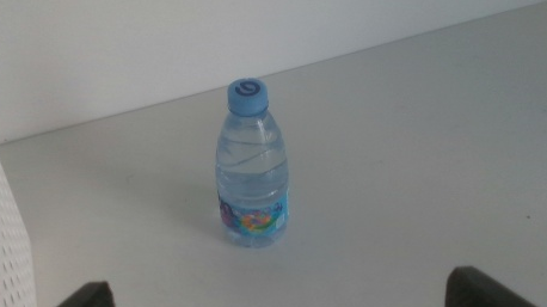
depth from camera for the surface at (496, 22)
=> The depth is 77.4 centimetres.
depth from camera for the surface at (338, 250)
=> The depth is 48.9 centimetres.
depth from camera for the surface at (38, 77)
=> The depth is 59.2 centimetres.
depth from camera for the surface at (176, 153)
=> The depth is 59.8 centimetres.
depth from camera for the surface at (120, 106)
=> The depth is 65.5 centimetres.
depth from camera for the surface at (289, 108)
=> The depth is 65.0 centimetres.
